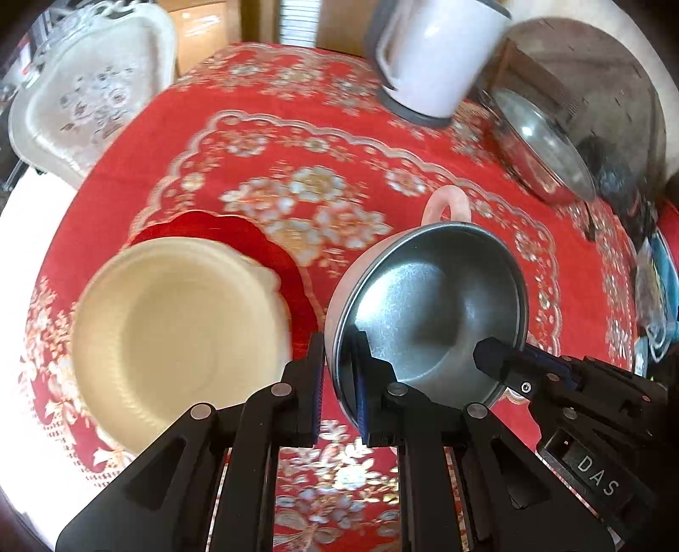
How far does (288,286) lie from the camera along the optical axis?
0.190 m

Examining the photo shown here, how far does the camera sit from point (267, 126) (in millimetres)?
297

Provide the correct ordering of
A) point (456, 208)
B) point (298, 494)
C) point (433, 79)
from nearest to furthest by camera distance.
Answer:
point (456, 208), point (298, 494), point (433, 79)

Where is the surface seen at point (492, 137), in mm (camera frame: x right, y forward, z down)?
(298, 383, -268)

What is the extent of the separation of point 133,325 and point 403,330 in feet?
0.620

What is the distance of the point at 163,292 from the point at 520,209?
46.0 cm

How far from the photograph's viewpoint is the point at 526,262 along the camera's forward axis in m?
0.294

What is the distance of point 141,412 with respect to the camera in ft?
0.428

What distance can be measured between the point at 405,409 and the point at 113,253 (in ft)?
1.029

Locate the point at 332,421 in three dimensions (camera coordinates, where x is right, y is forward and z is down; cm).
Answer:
(-0.3, 20.2, 12.3)

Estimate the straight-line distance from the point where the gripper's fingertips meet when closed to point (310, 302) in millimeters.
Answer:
62

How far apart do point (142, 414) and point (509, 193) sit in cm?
51.4

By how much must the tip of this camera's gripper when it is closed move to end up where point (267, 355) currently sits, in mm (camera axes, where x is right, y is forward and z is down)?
(-41, 18, 12)

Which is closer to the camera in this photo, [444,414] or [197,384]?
[444,414]

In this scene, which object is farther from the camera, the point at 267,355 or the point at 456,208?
the point at 267,355

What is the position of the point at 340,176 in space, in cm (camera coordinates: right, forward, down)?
(0.5, 28.4, -11.6)

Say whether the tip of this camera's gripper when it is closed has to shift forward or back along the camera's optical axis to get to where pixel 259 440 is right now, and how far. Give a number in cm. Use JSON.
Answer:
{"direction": "back", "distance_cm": 7.4}

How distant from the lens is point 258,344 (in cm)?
15.3

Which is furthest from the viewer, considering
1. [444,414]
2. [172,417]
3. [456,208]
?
[172,417]

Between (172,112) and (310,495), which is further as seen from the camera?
(172,112)

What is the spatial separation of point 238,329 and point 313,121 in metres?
0.291

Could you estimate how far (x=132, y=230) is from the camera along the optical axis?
0.226 m

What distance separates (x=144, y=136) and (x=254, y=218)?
0.255 meters

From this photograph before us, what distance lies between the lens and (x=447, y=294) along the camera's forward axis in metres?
0.136

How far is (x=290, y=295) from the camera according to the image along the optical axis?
0.189 m

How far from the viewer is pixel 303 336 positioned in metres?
0.181

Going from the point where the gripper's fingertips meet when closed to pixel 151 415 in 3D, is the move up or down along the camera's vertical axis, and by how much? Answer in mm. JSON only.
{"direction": "down", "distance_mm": 63}
